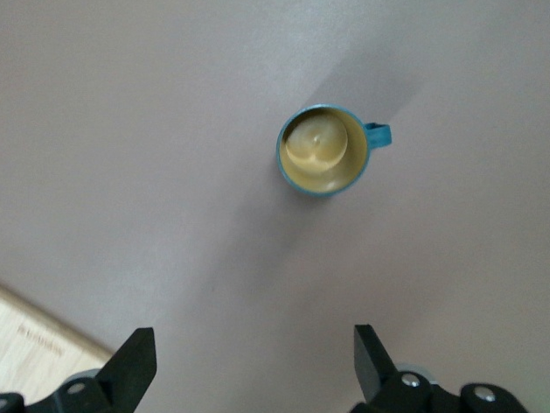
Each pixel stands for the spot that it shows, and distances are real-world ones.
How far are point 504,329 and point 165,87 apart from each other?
54.0cm

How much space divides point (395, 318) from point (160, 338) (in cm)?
33.5

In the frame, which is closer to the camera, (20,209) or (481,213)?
(481,213)

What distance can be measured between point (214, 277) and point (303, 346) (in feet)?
0.533

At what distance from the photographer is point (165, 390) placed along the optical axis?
0.516m

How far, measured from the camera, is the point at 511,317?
449 mm

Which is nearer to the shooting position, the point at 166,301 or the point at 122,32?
the point at 122,32

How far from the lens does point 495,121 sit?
0.379 metres

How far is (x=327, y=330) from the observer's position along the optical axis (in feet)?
1.541

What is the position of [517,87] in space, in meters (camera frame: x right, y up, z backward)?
(0.268, 0.131, -0.368)

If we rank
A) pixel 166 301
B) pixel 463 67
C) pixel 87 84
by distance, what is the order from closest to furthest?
1. pixel 463 67
2. pixel 87 84
3. pixel 166 301

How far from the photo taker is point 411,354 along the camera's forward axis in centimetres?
47.4

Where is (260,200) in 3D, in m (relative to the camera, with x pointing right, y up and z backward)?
(-0.018, 0.007, -0.422)

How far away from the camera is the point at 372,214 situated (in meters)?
0.419

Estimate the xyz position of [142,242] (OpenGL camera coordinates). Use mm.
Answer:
(-175, -48, -447)

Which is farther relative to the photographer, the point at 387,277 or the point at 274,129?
the point at 387,277

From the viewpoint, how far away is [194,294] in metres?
0.465

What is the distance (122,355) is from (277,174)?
0.308 metres

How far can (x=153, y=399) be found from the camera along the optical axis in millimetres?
521

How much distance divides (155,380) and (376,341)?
486 millimetres

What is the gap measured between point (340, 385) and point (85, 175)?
1.504ft

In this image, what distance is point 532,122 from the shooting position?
1.239 feet

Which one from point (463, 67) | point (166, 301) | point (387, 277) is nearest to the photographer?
point (463, 67)
